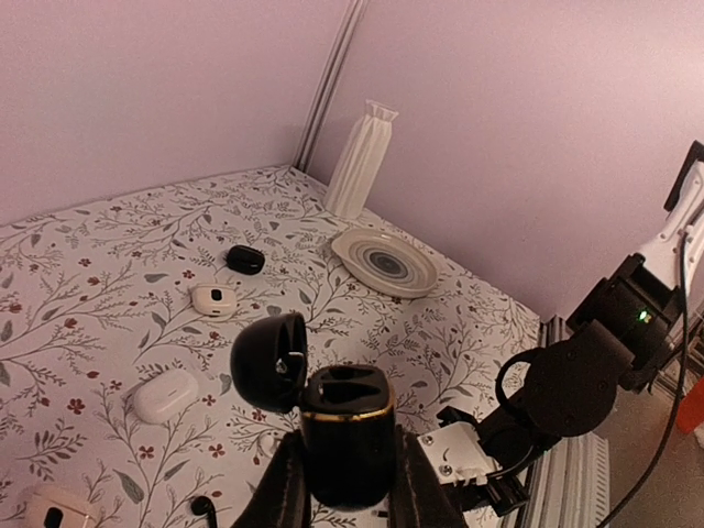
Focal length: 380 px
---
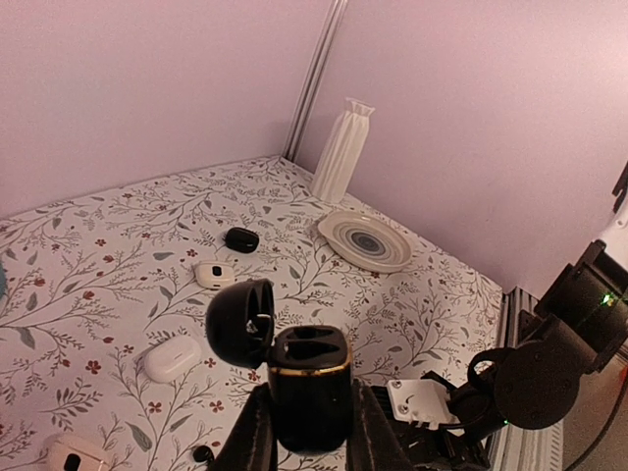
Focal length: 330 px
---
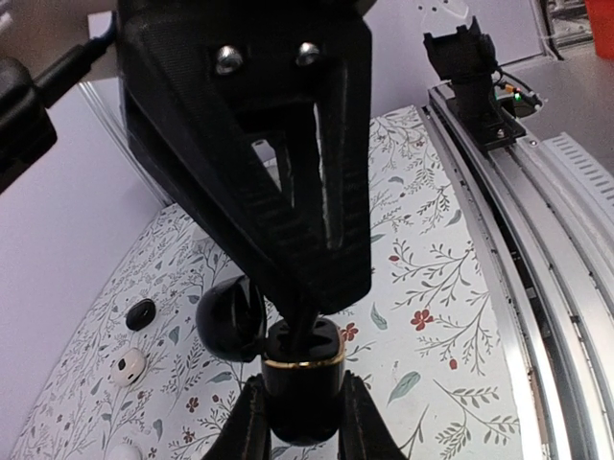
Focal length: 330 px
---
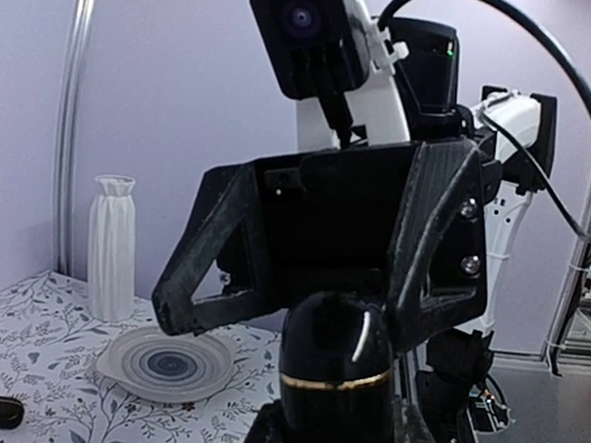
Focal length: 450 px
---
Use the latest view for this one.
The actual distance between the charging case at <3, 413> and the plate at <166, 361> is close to 257mm.
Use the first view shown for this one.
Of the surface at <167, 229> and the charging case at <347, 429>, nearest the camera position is the charging case at <347, 429>.
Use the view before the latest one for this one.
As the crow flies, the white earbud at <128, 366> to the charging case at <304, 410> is 360mm.
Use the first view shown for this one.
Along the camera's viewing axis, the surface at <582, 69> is 577mm out.
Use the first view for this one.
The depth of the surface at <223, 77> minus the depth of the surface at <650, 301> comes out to 384mm.
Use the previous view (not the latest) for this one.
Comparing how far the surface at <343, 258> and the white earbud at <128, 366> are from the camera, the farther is the white earbud at <128, 366>.
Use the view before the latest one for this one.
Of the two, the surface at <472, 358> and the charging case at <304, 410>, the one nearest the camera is the charging case at <304, 410>.
